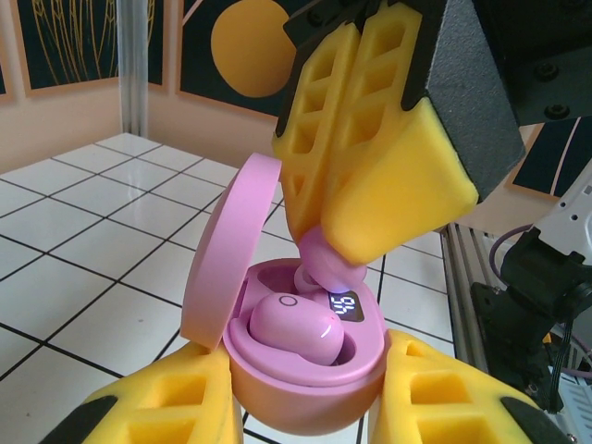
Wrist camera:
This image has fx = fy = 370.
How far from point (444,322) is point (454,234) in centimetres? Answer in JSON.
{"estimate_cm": 28.0}

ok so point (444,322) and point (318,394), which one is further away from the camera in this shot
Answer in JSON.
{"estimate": "point (444,322)"}

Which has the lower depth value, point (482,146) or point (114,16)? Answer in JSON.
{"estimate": "point (482,146)"}

